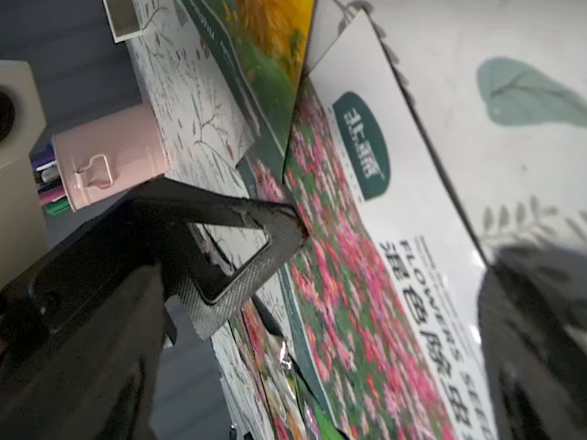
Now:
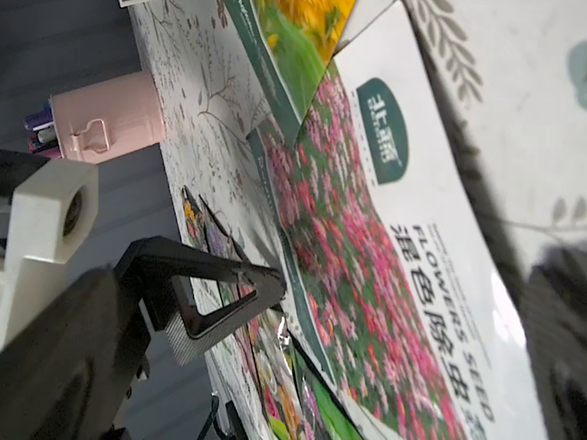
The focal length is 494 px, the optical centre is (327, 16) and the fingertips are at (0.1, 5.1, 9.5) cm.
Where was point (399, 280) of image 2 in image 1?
[392, 301]
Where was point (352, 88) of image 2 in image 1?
[328, 104]
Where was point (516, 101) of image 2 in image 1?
[443, 119]
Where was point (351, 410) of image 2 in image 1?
out of view
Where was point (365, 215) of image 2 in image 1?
[356, 234]
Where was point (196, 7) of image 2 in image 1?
[182, 39]
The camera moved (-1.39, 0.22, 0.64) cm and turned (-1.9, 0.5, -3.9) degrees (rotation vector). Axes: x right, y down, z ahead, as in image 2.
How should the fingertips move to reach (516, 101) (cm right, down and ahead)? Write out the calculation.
Same point in image 1: (443, 119)
Lens distortion: small
With the camera's turn undone = (443, 119) rotated by (1.9, -0.5, 3.9) degrees = (431, 109)
Shift in x = 431 - 516 = -85 px
Pixels from centre = 431 - 327 = 104 px
Depth = (focal length * move right - pixels from centre * move ahead) / shift = (494 * (-1.39) - 104 * 0.64) / (-85) = (-686.66 - 66.56) / (-85) = -753.22 / (-85) = 8.9 cm
Right of the camera = (x - centre x) * depth / focal length = (516 - 327) * 8.9 / 494 = 3.4 cm
Down from the camera = (y - centre y) * depth / focal length = (101 - 16) * 8.9 / 494 = 1.5 cm
Offset = (right, down, depth) - fingertips = (3.4, 1.5, 8.9) - (0.1, 5.1, 9.5) = (3.3, -3.6, -0.6) cm
Between the fingers? no
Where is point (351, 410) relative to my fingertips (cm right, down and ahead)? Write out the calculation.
Same point in image 1: out of view, so can't triangulate
Depth ≈ 21.1 cm
Right of the camera ≈ 1.0 cm
Down from the camera ≈ 15.7 cm
Offset = (right, down, depth) - fingertips = (1.0, 15.7, 21.1) - (0.1, 5.1, 9.5) = (0.9, 10.6, 11.6) cm
Between the fingers? no
